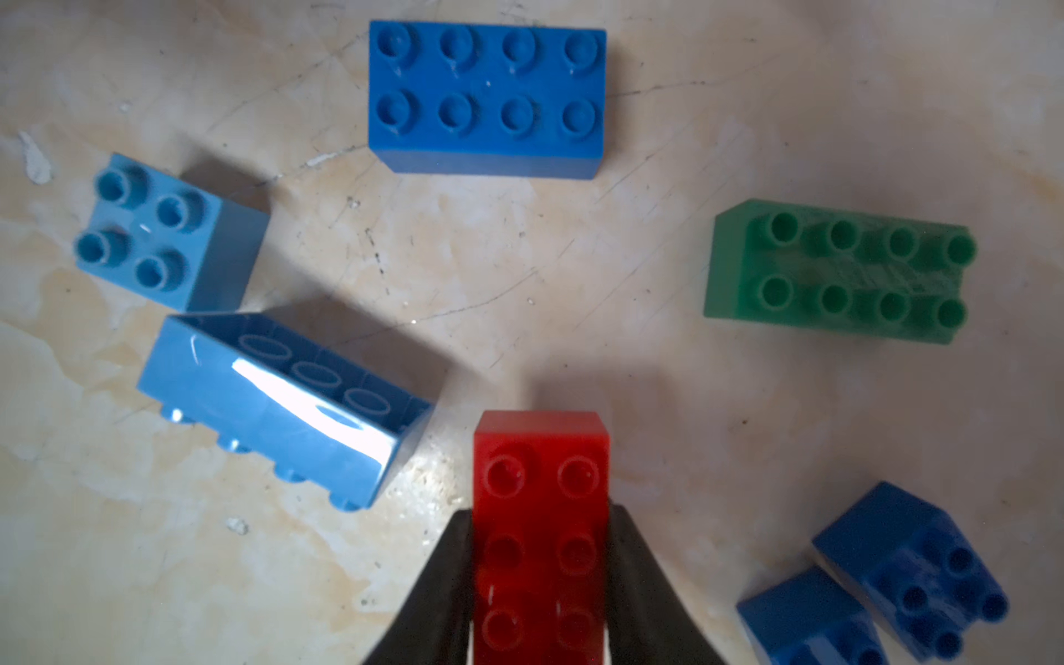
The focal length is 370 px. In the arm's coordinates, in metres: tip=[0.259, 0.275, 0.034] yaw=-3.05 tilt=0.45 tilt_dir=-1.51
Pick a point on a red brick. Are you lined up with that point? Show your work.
Red brick: pixel (541, 460)
Spot straight below the gripper: (536, 540)
Offset right in the image ≈ 0.001 m
Offset up in the image ≈ 0.023 m
Image right, in the arm's axes = (cos(yaw), sin(yaw)) = (cos(-3.05), sin(-3.05)) = (-0.996, -0.091)
Image up, in the arm's axes = (-sin(yaw), cos(yaw)) = (0.091, -0.996)
Move = offset right * image right + offset up * image up = 0.001 * (-0.996, -0.091) + 0.023 * (0.091, -0.996) = (0.001, -0.023) m
New position = tip + move = (0.259, 0.275) + (0.001, -0.023) = (0.260, 0.252) m
Length of the move = sqrt(0.001^2 + (-0.023)^2) = 0.023 m
Lined up (within 0.02 m)? 0.023 >= 0.02, so no
